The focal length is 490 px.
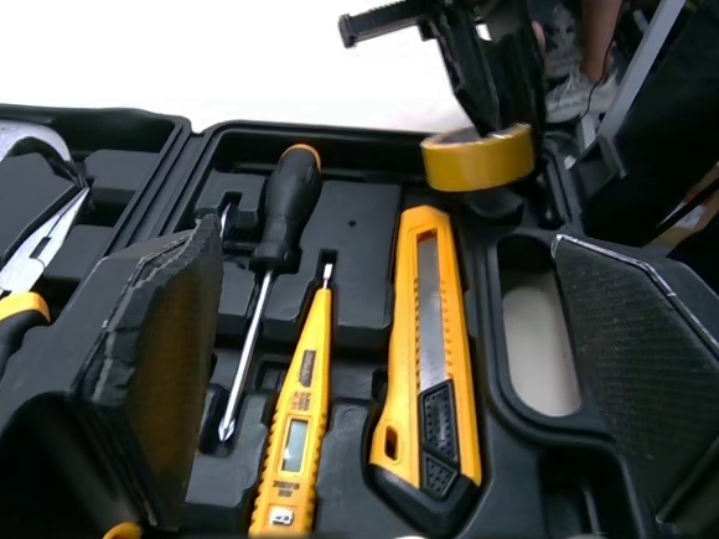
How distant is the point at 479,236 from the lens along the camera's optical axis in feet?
0.741

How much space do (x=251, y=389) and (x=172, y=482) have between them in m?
0.113

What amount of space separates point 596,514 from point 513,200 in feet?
0.472

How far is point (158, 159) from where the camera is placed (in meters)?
0.242

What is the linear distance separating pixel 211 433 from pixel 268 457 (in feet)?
0.080

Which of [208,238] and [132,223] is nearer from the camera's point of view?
[208,238]

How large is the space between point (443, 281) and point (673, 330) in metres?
0.144

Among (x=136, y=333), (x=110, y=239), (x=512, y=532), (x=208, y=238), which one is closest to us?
(x=136, y=333)

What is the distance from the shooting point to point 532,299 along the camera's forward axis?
0.238m

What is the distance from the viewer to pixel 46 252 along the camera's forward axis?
0.679ft

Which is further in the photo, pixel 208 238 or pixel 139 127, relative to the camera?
pixel 139 127

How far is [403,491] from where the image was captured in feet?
0.495

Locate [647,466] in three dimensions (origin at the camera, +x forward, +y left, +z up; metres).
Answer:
(0.072, -0.043, -0.030)

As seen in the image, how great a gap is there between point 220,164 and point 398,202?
98mm

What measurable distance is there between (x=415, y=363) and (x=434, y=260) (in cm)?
5.7

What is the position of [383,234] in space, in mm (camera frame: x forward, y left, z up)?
(226, -11, 16)

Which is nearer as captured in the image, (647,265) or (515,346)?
(647,265)

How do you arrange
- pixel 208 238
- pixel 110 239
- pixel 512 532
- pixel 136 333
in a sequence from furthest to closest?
pixel 110 239
pixel 512 532
pixel 208 238
pixel 136 333

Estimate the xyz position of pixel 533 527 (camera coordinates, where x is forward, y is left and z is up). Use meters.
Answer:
(0.146, -0.053, -0.079)

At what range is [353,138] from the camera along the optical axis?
10.29 inches

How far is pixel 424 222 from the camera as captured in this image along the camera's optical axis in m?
0.234

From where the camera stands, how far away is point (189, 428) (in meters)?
0.076

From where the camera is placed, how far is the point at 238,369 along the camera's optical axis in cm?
18.2
